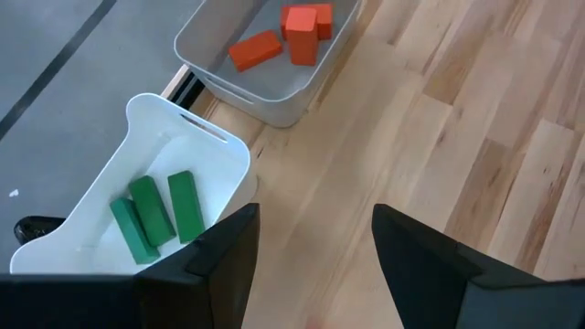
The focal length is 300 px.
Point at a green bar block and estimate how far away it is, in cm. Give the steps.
Location: (155, 220)
Edge pixels: (138, 179), (164, 243)
Span in the image = sqrt((164 - 138)^2 + (243 - 179)^2) = 69 px
True span ≈ 7.6 cm
Depth = focal length * true span / span in the image = 300 * 7.6 / 69 = 33.0 cm
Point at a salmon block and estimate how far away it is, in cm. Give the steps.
Location: (259, 48)
Edge pixels: (232, 60), (277, 39)
Span in the image = sqrt((277 - 232)^2 + (60 - 39)^2) = 50 px
True span ≈ 6.1 cm
Depth = focal length * true span / span in the image = 300 * 6.1 / 50 = 36.6 cm
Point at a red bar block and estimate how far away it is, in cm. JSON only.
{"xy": [322, 28], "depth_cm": 34.9}
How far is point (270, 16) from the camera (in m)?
0.381
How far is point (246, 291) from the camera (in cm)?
8.7
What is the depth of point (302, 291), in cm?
29.1
